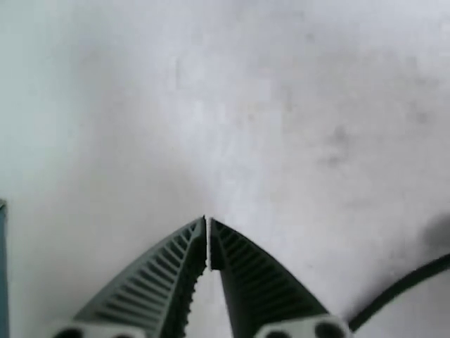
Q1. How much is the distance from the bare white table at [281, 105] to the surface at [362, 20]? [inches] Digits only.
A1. 1.9

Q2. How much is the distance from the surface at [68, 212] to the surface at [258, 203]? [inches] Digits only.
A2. 3.6

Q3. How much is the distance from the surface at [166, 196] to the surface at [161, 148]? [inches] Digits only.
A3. 0.9

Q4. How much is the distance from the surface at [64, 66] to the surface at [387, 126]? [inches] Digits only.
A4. 5.9

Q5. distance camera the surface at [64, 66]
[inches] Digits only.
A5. 6.1

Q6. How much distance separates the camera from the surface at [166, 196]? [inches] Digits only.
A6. 5.8

